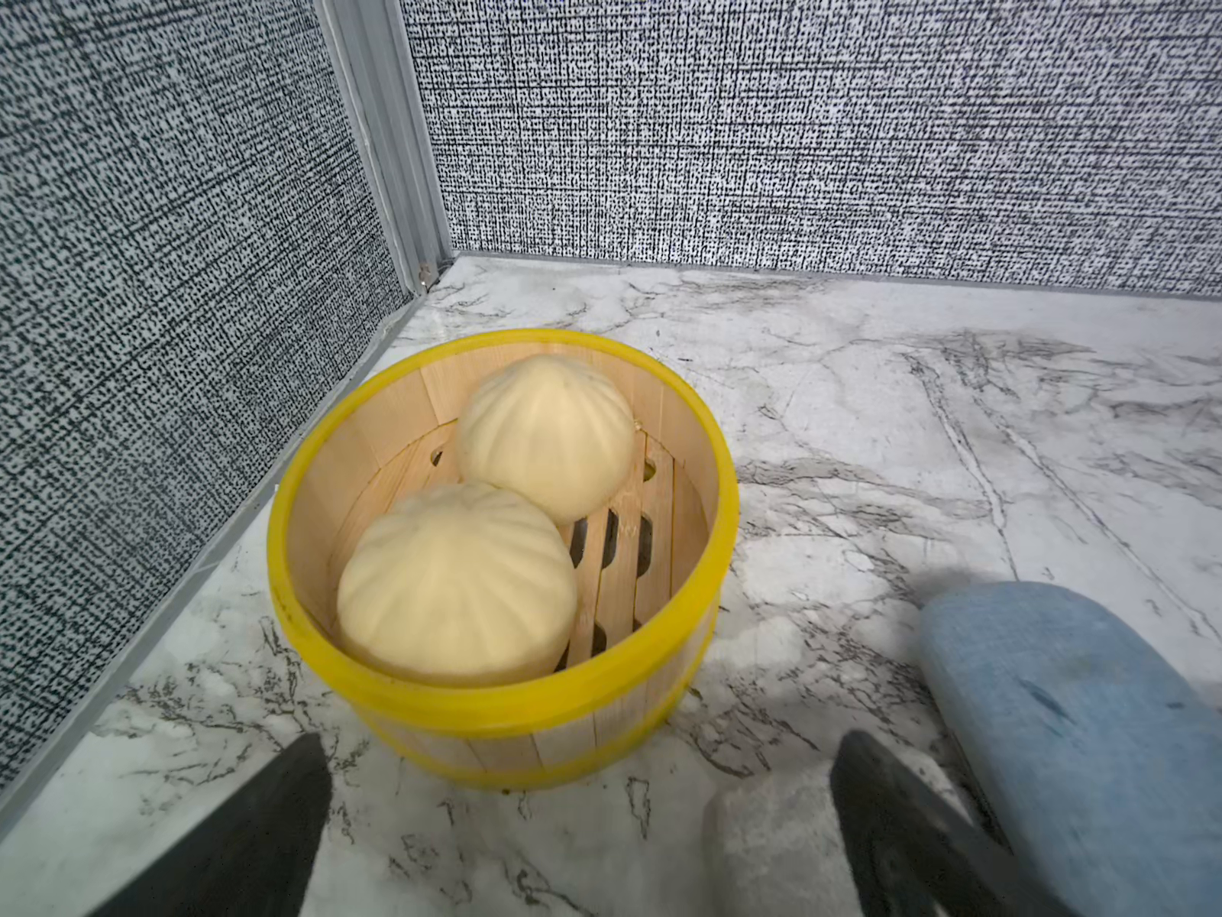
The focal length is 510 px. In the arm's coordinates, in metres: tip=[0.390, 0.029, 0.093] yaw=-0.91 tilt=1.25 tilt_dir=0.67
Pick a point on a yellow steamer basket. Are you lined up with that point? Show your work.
Yellow steamer basket: pixel (501, 708)
Spot straight below the gripper: (580, 852)
Error right in the picture ≈ -0.016 m
Error up in the picture ≈ 0.018 m
Picture right, in the arm's axes = (cos(yaw), sin(yaw)) = (cos(-0.91), sin(-0.91)) = (0.614, -0.790)
Picture up, in the arm's axes = (-sin(yaw), cos(yaw)) = (0.790, 0.614)
Move = error right × picture right + error up × picture up = -0.016 × (0.614, -0.790) + 0.018 × (0.790, 0.614) = (0.004, 0.024) m
New position = tip + move = (0.390, 0.029) + (0.004, 0.024) = (0.394, 0.053) m
Distance to move = √(0.004² + 0.024²) = 0.024 m
Lined up (within 0.02 m)? 0.024 ≥ 0.02, so no
